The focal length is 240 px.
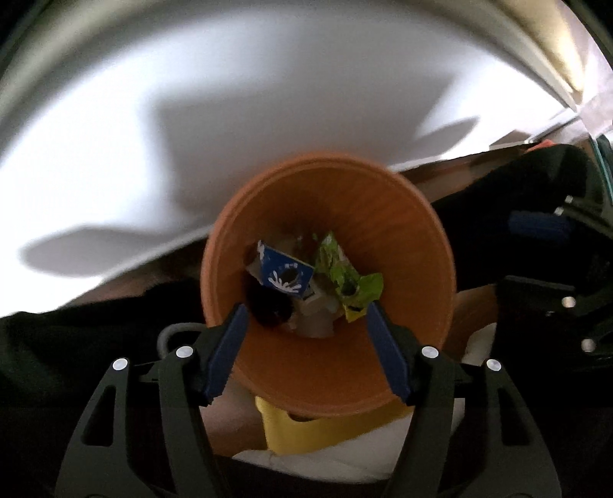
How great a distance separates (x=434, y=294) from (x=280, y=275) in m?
0.187

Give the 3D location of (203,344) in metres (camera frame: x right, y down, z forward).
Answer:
(-0.042, 0.038, 0.082)

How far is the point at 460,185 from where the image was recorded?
541 mm

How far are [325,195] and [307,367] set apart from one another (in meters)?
0.204

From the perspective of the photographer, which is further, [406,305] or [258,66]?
[406,305]

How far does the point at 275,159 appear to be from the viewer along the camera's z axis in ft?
0.757

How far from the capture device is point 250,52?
0.098 m

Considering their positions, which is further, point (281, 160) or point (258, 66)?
point (281, 160)

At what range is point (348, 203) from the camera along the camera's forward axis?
28.6cm

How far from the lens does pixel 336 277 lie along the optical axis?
0.343m

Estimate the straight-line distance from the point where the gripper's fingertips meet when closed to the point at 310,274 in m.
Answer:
0.183

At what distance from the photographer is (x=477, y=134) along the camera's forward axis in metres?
0.359

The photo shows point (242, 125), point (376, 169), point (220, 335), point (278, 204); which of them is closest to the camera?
point (220, 335)

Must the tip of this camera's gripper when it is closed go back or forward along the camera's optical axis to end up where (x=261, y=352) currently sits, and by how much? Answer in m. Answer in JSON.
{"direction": "forward", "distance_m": 0.109}

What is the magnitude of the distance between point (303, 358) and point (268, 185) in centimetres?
21.1

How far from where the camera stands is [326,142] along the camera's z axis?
0.778 ft

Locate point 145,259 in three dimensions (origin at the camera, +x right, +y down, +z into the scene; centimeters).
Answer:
(-23.8, 1.5, 28.7)

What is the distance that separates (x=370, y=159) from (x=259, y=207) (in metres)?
0.192

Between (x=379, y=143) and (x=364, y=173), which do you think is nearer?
(x=364, y=173)

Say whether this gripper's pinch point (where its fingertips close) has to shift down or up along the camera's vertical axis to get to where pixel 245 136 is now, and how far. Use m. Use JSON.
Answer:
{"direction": "up", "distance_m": 0.129}

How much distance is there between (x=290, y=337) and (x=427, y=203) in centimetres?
26.4

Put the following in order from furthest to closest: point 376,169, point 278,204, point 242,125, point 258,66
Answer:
point 278,204 > point 376,169 > point 242,125 > point 258,66

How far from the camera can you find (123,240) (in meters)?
0.218

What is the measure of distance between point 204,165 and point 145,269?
24.9 centimetres

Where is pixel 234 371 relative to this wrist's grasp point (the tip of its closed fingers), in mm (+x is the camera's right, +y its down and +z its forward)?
(-56, 58, 26)

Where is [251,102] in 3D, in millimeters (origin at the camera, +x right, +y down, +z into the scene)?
(-40, -105, 142)

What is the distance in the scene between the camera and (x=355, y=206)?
11.32 inches
